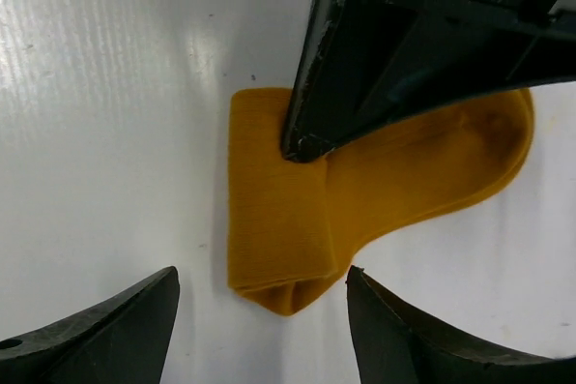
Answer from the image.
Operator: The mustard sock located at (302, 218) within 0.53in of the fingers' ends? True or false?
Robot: false
